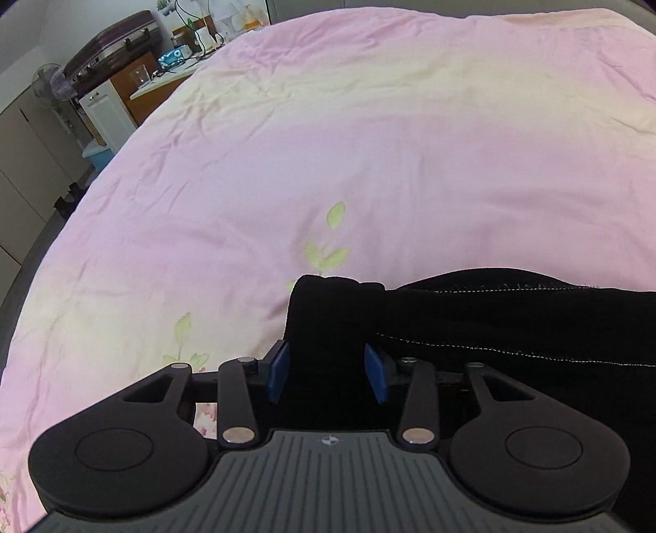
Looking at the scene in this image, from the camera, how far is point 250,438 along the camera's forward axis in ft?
0.195

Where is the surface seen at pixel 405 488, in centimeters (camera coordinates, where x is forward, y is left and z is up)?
(4.5, -1.4, -4.0)

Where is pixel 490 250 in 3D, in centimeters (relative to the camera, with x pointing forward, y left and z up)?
(20.9, -12.4, 1.8)

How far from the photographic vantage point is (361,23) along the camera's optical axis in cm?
48.4

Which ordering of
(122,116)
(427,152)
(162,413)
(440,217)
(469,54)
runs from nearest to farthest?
1. (162,413)
2. (440,217)
3. (427,152)
4. (469,54)
5. (122,116)

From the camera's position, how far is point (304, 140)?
32.8cm

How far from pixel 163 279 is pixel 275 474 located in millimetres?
262

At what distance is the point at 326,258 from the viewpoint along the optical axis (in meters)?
0.235

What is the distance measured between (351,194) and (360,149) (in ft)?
0.225

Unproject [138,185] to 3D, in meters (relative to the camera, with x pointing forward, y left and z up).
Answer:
(0.360, 0.275, 0.128)

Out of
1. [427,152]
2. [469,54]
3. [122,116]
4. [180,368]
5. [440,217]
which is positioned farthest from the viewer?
[122,116]

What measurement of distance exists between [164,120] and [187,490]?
1.929ft

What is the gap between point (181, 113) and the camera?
0.446 metres

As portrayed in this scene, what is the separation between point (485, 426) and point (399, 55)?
546mm

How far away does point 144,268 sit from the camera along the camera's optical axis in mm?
273

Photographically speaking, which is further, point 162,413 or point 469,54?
point 469,54

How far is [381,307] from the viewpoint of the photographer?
15.4cm

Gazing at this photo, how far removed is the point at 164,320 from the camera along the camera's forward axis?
0.236 meters

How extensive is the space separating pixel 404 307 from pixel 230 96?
0.491 meters

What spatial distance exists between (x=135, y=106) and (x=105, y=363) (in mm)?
1415

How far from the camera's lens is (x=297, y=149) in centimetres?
32.1

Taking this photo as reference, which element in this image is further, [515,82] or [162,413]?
[515,82]

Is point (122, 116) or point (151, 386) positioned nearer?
point (151, 386)
